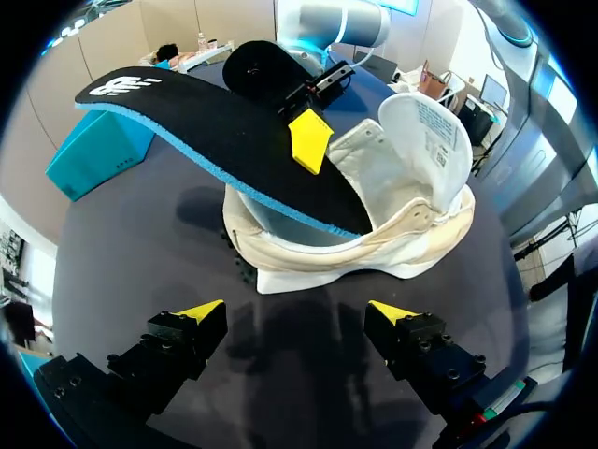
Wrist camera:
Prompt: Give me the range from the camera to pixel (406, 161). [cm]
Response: 13.7 cm

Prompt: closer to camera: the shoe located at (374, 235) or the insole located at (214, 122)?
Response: the insole

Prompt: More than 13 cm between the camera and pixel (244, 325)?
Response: yes

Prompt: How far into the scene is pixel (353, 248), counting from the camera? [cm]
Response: 11.6 cm

